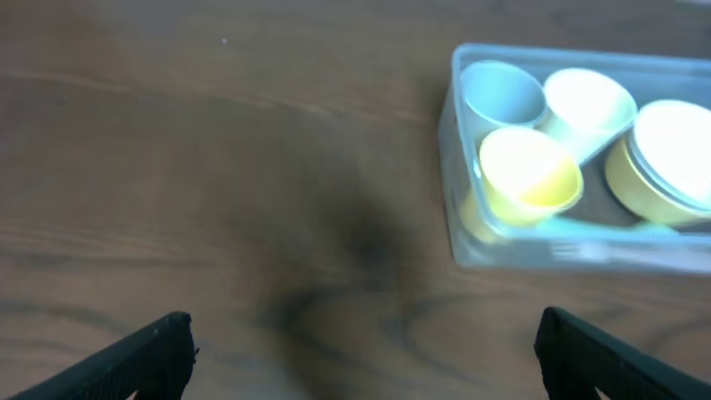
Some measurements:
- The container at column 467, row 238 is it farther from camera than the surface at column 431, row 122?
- nope
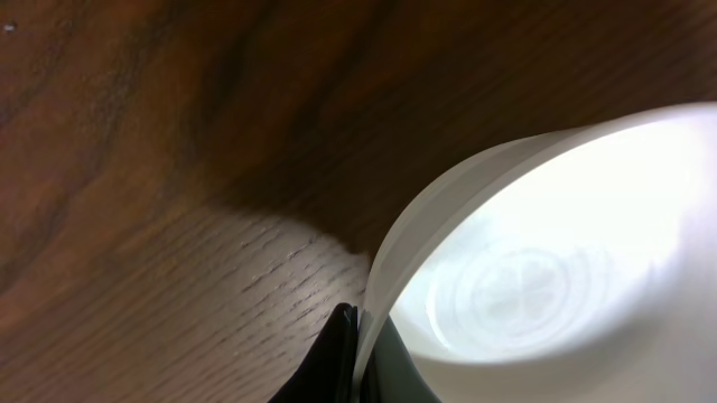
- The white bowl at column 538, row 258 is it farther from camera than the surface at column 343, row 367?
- yep
